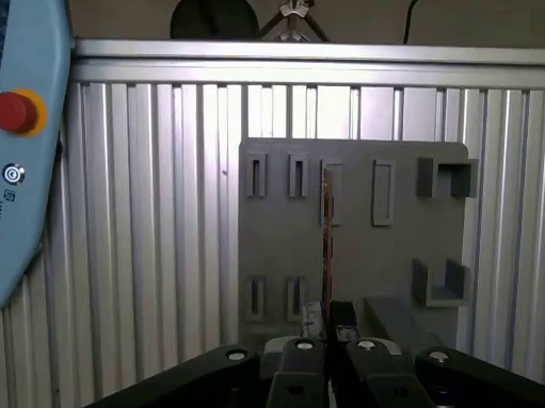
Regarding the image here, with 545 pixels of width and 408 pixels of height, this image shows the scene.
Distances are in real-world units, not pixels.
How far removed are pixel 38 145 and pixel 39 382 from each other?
0.227m

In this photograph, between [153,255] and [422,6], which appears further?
[422,6]

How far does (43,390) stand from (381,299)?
1.075ft

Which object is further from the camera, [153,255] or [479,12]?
[479,12]

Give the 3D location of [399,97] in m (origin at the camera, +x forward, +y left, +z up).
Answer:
(0.376, -0.115, 0.097)

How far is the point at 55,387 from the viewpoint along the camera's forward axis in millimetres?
407

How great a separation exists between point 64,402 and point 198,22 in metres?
0.943

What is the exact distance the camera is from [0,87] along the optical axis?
13.18 inches

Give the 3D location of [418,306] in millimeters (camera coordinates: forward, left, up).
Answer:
(387, -136, -96)

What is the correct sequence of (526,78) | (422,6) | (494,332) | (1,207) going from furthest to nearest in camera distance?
(422,6), (494,332), (526,78), (1,207)

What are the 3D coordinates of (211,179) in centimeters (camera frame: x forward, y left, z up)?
(38.2, 5.4, 2.2)

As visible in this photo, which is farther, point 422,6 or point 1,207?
point 422,6

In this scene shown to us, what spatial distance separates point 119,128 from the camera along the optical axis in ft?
1.237

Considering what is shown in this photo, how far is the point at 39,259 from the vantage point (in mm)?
388

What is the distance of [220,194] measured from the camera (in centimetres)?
38.4

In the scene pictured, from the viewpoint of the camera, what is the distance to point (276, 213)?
376mm

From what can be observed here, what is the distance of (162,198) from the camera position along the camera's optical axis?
1.259 feet

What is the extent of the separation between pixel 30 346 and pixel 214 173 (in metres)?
0.237

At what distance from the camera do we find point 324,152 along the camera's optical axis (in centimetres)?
36.9

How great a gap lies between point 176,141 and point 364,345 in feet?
0.975

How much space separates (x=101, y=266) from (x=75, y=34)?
1.046m

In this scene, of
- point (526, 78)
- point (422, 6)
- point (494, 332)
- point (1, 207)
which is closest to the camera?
point (1, 207)

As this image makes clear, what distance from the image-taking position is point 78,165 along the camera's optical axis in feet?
1.244
